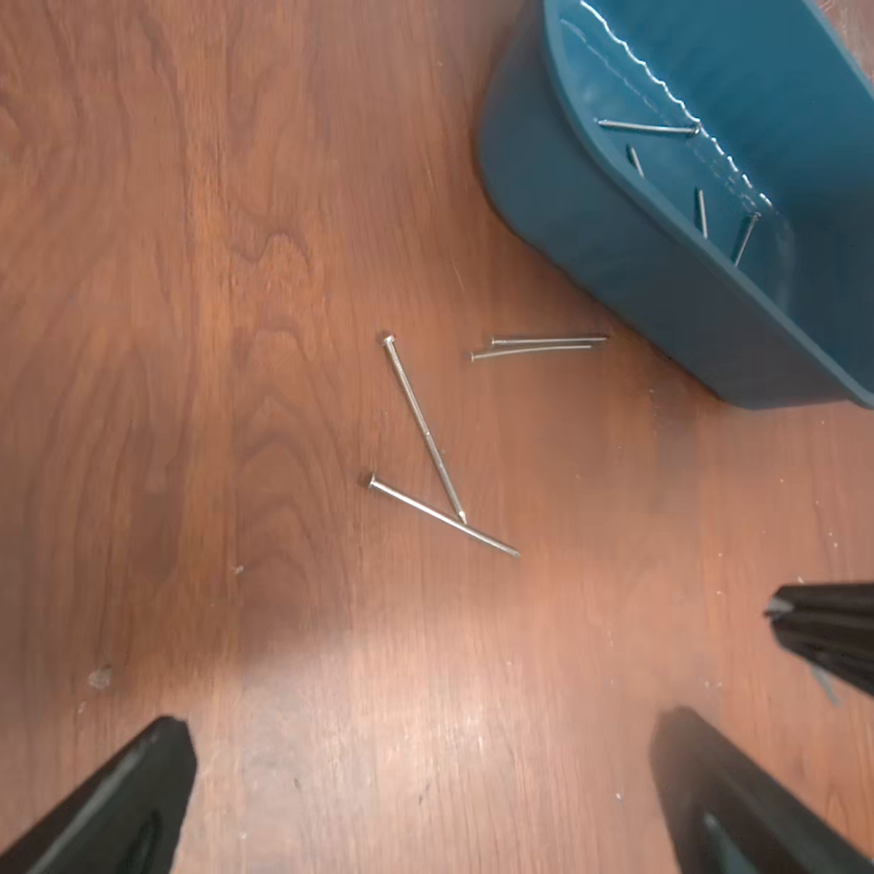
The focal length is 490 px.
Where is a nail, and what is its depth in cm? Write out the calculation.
Pixel: (388, 341)
Endpoints: (386, 335), (460, 518)
Span in the image = √((460 − 386)² + (518 − 335)²) = 197 px
Physical span ≈ 7.4 cm
Depth = focal length × physical span ÷ span in the image = 490 × 7.4 ÷ 197 = 18.4 cm
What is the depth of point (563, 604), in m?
0.215
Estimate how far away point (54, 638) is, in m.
0.135
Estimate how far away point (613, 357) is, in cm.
24.4
